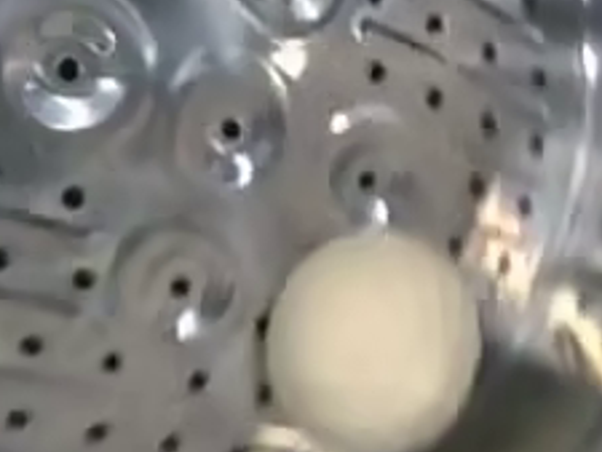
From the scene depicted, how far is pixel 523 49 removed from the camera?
0.318m

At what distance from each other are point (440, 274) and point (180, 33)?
108 mm

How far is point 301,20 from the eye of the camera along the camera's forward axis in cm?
28.1

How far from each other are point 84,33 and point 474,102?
13.4cm

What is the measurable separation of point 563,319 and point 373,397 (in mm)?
87

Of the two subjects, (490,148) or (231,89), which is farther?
(490,148)

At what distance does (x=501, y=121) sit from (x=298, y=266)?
0.307 ft

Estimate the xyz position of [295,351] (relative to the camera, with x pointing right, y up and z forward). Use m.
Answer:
(-0.001, -0.040, 0.281)

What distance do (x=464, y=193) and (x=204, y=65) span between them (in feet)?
0.342

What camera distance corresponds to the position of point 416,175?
30.7 cm

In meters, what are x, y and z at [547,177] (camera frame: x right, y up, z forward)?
(0.093, 0.018, 0.327)

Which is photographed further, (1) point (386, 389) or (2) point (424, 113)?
(2) point (424, 113)

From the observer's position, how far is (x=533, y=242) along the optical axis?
1.074 feet

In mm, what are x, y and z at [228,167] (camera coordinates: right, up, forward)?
(-22, 18, 279)

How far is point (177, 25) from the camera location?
26.6cm

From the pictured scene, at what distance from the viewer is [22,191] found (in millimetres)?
256

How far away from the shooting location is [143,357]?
0.913 ft

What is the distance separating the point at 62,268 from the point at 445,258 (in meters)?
0.120

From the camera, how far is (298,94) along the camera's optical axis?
28.4 centimetres

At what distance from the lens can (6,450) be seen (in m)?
0.266

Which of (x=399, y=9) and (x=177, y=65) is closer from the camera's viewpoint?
(x=177, y=65)
